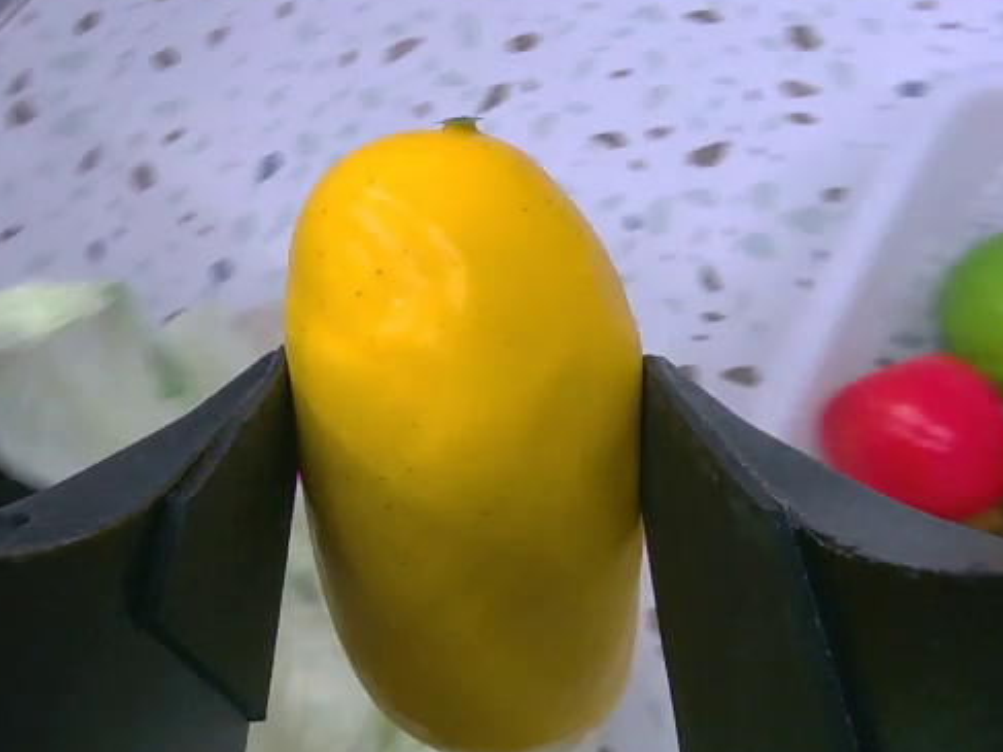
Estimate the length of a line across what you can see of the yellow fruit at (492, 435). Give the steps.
Physical span ≈ 5.5 cm
Edges: (300, 459), (638, 418)
Apparent span = sqrt((638 - 300)^2 + (459 - 418)^2) = 340 px
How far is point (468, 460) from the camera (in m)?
0.116
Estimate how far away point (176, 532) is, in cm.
8.3
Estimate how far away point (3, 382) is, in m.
0.285
